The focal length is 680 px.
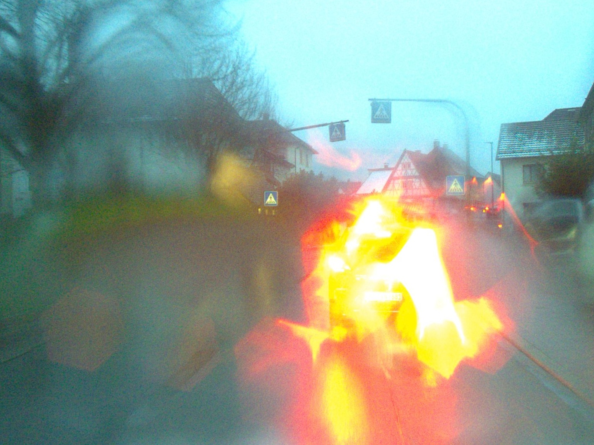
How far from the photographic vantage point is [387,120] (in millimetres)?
27230

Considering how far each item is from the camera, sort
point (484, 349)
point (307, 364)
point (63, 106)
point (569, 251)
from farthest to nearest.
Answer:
1. point (569, 251)
2. point (63, 106)
3. point (484, 349)
4. point (307, 364)

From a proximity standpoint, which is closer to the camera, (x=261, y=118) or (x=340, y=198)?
(x=261, y=118)

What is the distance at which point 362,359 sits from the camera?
30.5ft

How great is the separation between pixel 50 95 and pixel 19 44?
1.00m

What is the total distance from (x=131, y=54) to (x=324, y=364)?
330 inches

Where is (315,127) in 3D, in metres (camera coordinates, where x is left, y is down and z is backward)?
(-0.99, -4.70, -35.19)

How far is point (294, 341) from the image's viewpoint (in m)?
8.74

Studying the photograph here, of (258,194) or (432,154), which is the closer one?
(432,154)

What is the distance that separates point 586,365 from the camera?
7.03 metres

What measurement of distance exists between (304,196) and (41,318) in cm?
2713

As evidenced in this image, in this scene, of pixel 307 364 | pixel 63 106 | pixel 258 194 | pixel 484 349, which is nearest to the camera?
pixel 307 364

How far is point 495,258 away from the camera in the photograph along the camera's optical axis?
2592cm

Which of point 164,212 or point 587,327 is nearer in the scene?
point 587,327

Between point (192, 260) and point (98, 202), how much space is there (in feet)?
78.9

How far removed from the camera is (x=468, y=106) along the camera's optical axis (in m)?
26.4

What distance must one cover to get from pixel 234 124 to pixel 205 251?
9.05 meters

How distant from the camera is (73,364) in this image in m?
7.49

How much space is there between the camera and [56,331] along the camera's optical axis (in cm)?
973

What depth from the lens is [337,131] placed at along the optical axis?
113ft

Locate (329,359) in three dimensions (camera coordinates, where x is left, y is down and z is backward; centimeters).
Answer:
(-36, 146, -757)

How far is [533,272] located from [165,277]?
946 cm

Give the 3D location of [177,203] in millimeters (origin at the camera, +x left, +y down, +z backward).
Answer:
(7105, -1067, -41051)
